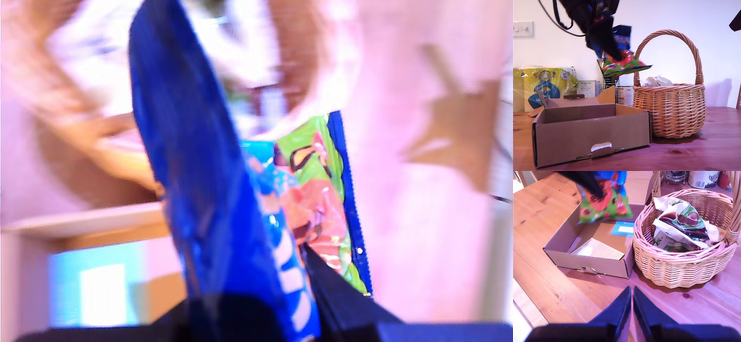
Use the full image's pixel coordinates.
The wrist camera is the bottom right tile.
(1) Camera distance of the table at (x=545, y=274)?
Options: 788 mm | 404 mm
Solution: 404 mm
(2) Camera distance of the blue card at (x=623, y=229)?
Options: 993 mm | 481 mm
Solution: 481 mm
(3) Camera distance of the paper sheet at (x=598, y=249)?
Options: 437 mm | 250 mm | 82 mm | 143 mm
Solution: 437 mm
